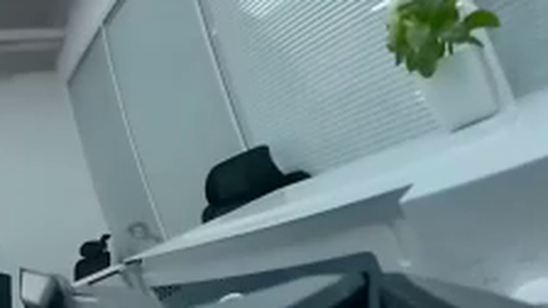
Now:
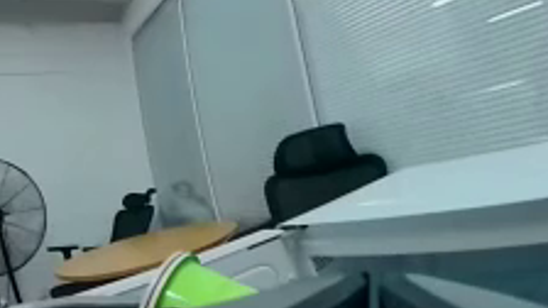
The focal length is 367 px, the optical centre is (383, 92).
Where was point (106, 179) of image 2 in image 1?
[60, 230]
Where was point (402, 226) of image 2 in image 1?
[194, 255]
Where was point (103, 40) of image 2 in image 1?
[40, 89]
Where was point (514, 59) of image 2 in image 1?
hidden
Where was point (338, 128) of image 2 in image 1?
[263, 150]
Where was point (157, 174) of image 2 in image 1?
[110, 219]
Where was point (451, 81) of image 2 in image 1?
[362, 90]
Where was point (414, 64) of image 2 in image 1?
[326, 78]
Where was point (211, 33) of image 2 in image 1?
[139, 70]
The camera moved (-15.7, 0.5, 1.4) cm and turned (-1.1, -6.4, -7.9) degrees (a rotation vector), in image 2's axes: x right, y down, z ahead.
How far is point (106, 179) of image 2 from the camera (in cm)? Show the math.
In image 1: (60, 230)
Lens distortion: too large to triangulate
Depth ≈ 257.7 cm
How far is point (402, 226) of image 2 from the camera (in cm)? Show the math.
In image 1: (194, 255)
Lens distortion: too large to triangulate
Depth ≈ 27.6 cm
